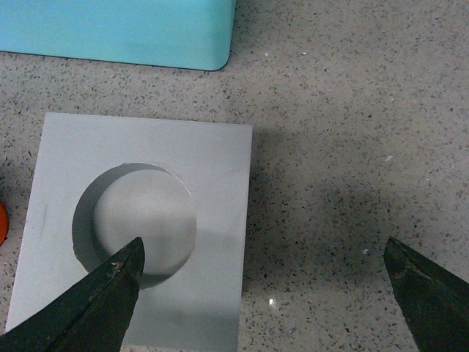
[INFO] the round-recess cube at (x=161, y=213) side-to-side offset: 4 centimeters to the left.
